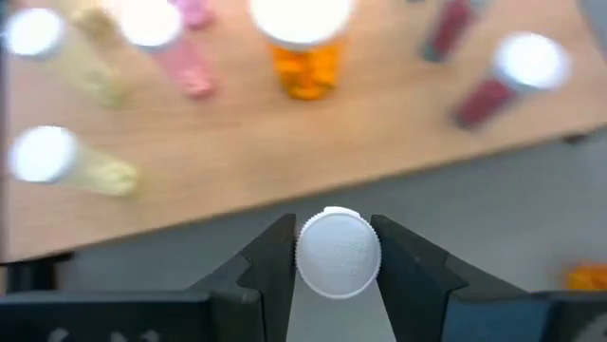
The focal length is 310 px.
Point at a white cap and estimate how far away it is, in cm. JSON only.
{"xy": [338, 250], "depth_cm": 9.0}
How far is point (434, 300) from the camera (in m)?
0.063
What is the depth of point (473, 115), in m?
0.182
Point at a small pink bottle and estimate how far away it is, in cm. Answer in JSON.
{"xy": [150, 22], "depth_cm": 15.0}
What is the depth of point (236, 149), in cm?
20.2
